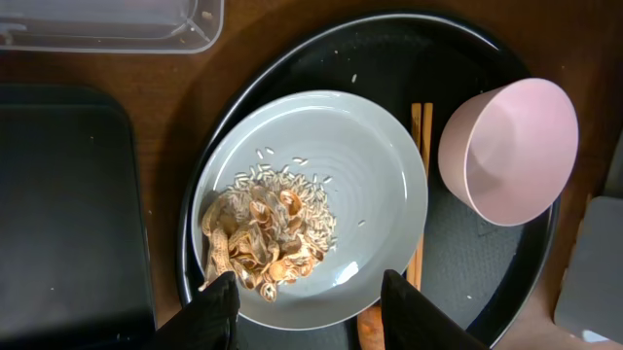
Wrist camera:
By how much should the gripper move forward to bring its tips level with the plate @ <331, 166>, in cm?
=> Close to 15.7 centimeters.
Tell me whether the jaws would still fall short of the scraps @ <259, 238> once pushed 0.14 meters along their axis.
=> No
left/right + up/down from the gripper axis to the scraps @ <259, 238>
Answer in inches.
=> It's 1.4 inches left and 2.5 inches down in the gripper's frame.
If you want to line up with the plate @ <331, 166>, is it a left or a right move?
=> I'm going with right.
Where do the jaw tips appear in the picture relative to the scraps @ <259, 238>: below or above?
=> The jaw tips appear below the scraps @ <259, 238> in the picture.
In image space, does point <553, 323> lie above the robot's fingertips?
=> No.
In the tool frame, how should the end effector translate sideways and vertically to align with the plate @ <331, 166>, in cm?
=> The in-plane displacement from the gripper axis to the plate @ <331, 166> amounts to 1.5 centimeters right and 3.1 centimeters down.
